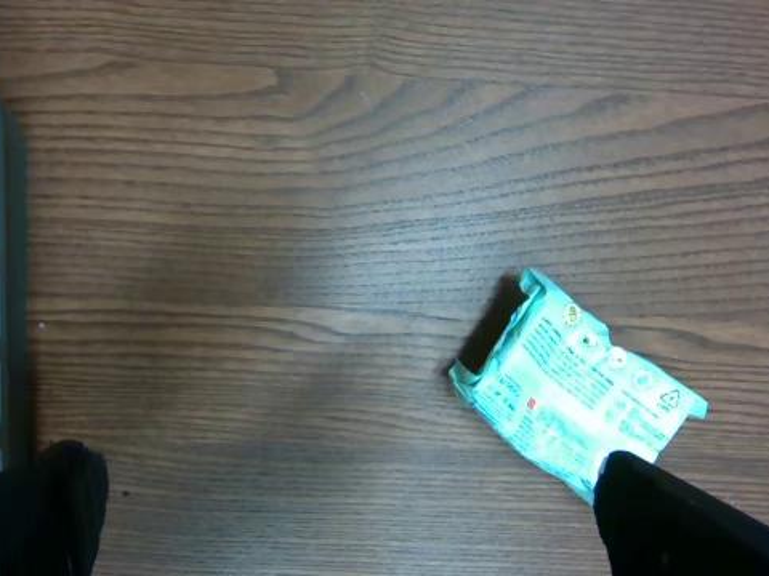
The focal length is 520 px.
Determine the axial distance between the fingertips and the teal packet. 5.2 in.
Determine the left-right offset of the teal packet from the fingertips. Right 4.3 in.
